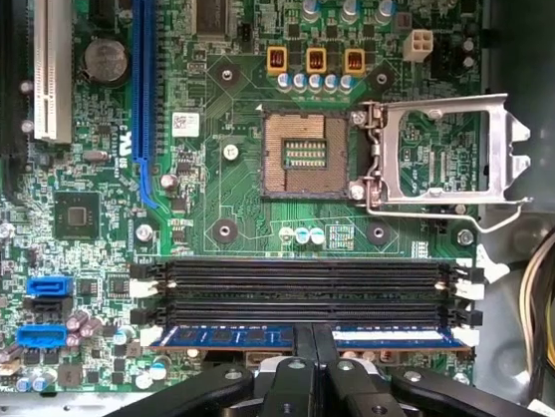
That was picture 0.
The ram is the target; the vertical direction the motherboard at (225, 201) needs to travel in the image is down.
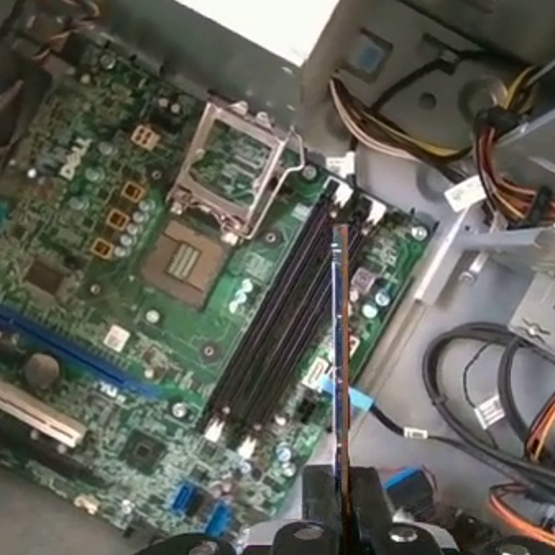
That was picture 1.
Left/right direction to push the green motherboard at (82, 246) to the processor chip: right.
